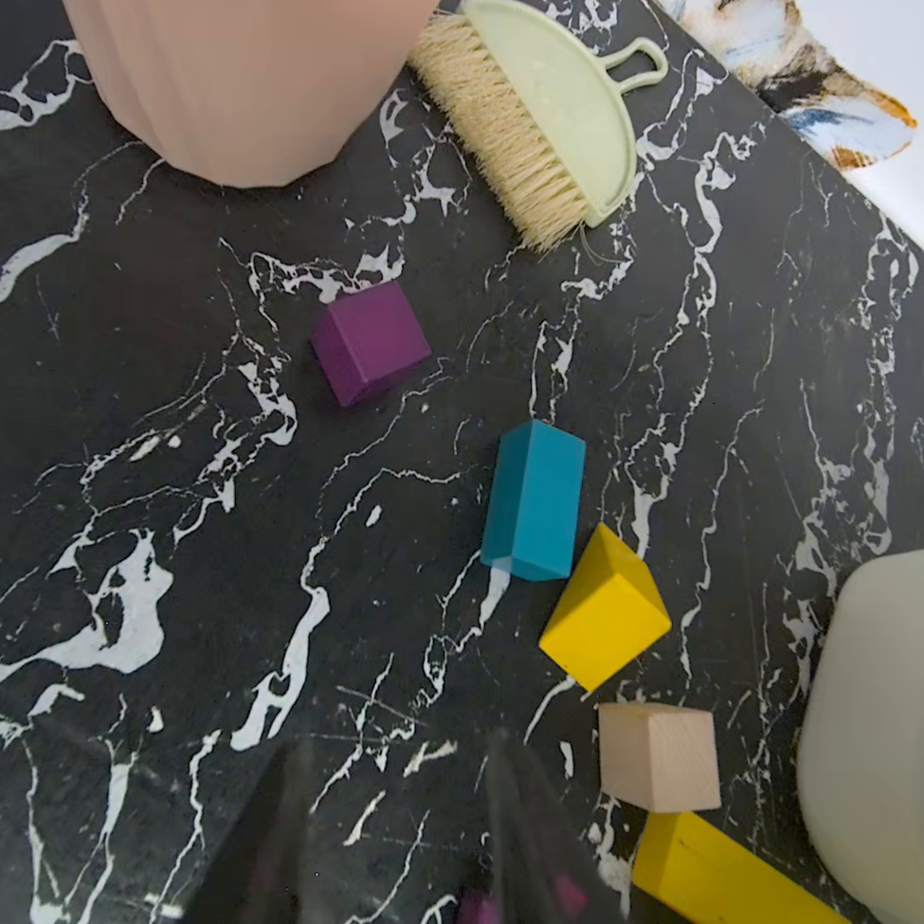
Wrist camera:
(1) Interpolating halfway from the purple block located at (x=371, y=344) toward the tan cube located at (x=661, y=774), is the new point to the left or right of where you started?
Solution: right
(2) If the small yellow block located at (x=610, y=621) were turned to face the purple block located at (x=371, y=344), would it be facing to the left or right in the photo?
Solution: left
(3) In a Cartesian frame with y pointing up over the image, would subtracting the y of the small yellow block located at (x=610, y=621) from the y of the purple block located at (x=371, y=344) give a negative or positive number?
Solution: positive
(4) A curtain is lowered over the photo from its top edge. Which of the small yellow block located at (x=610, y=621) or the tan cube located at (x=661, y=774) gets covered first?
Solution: the small yellow block
